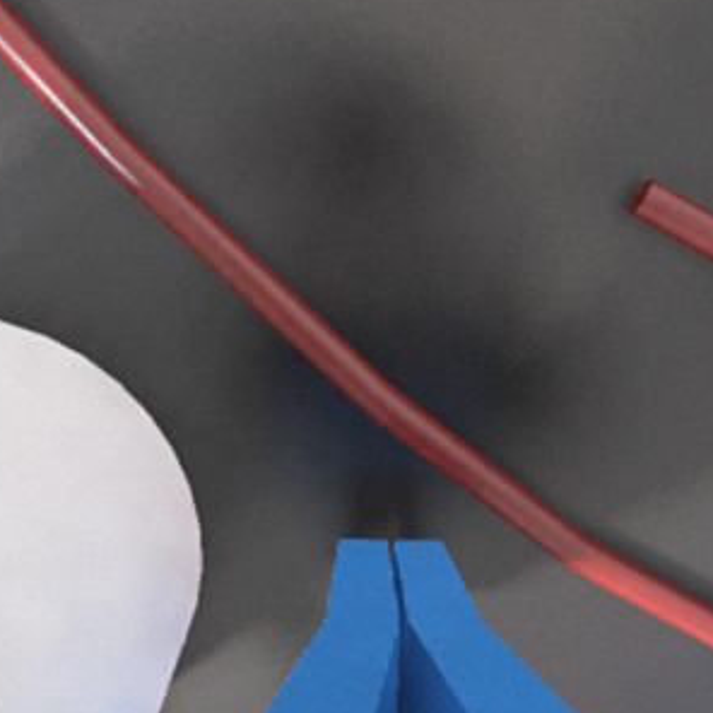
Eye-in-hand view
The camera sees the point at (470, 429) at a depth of 15.6 cm.
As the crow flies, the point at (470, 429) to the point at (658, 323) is 3.4 cm.
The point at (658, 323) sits 15.2 cm from the camera.
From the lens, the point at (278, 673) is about 16.5 cm away.
